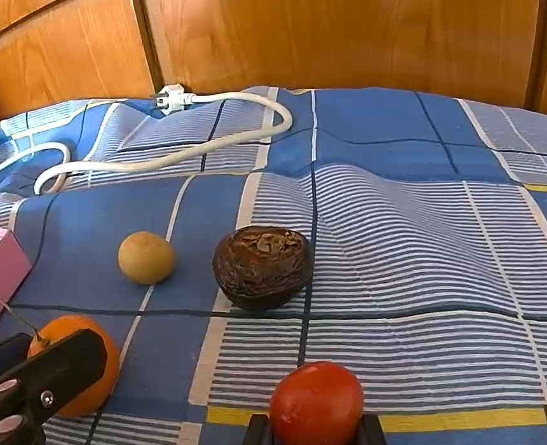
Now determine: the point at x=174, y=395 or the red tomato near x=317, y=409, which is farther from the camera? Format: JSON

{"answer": "point at x=174, y=395"}

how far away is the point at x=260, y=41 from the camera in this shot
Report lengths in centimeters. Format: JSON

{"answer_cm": 35.7}

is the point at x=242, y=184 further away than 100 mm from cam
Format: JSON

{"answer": true}

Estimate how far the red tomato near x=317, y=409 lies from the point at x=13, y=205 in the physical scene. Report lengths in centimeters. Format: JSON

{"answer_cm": 26.1}

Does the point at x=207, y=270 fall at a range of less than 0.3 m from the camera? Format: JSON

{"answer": true}

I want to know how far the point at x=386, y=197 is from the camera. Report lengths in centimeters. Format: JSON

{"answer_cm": 21.3}

